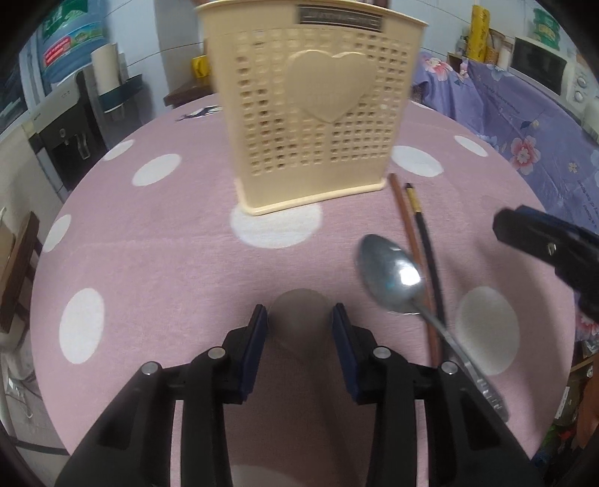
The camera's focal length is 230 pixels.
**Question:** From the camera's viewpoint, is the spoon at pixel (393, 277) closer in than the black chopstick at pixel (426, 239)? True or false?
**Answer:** true

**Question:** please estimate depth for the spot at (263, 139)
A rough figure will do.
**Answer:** 13 cm

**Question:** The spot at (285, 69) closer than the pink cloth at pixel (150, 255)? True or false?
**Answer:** true

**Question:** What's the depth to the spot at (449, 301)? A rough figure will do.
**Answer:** 13 cm

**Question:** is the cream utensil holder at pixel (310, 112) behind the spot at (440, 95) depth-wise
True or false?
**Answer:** false

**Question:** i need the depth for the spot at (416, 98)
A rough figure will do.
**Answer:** 58 cm

